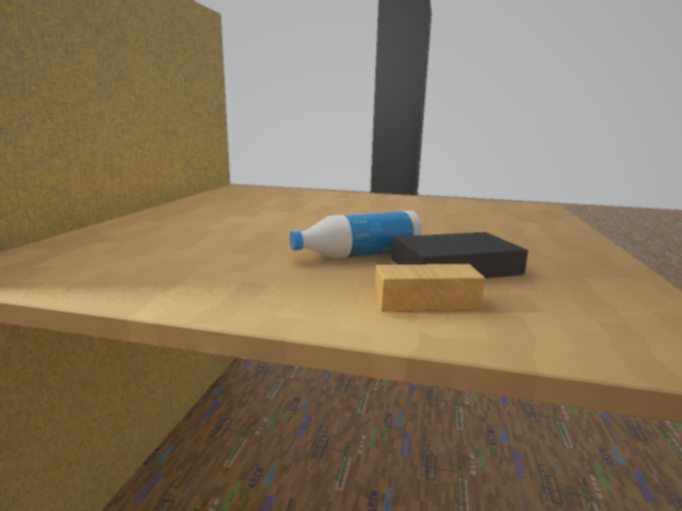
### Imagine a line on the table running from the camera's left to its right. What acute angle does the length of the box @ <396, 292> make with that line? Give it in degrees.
5

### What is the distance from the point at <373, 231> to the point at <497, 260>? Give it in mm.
183

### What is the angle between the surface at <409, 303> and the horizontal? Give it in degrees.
90

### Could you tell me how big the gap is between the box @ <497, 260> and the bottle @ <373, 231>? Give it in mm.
7

